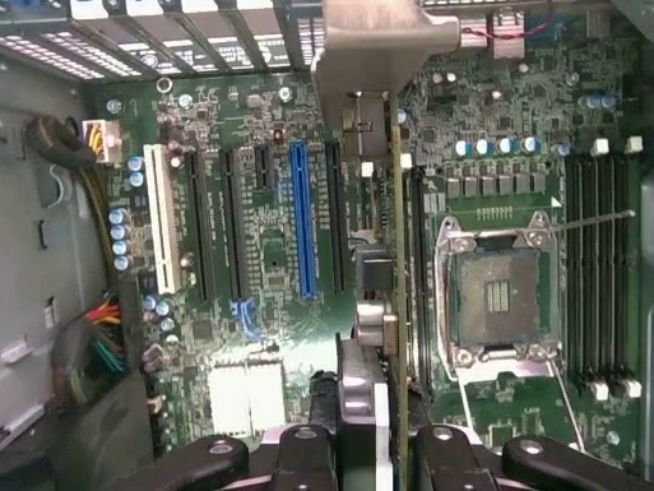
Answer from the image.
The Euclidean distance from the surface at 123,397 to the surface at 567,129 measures 29.3cm.
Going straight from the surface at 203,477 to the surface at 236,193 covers 22.2cm.
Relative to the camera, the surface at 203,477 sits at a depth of 9.1cm.
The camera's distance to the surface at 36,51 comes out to 22.0cm.
